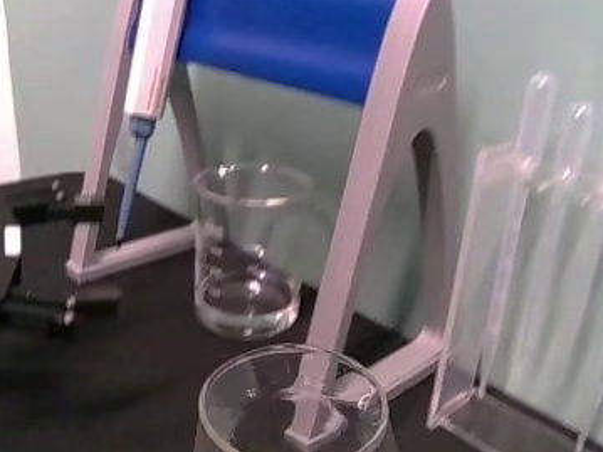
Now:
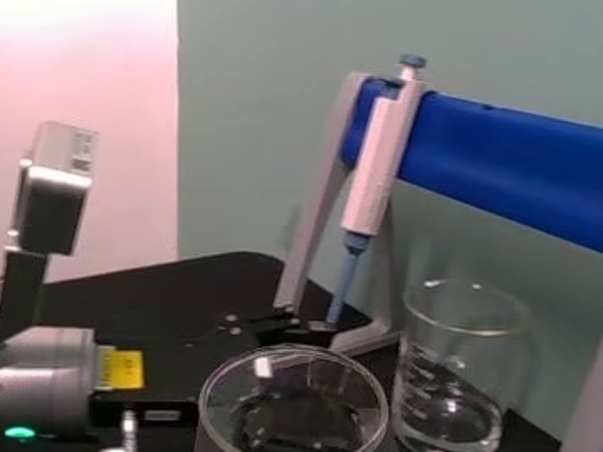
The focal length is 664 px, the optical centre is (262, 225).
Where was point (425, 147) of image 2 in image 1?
[201, 23]
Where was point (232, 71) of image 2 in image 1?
out of view
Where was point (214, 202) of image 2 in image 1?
[49, 127]
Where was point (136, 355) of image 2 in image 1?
out of view
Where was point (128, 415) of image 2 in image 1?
out of view
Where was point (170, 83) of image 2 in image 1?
out of view
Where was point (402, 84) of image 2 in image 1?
out of view
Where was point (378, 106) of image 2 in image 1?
out of view
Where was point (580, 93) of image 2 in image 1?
out of view
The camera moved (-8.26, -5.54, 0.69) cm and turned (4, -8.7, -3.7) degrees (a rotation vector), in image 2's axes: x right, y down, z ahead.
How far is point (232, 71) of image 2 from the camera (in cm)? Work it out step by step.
In image 1: out of view, so can't triangulate
Estimated depth ≈ 91.5 cm
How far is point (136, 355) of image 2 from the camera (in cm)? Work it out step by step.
In image 1: out of view, so can't triangulate
Estimated depth ≈ 36.8 cm
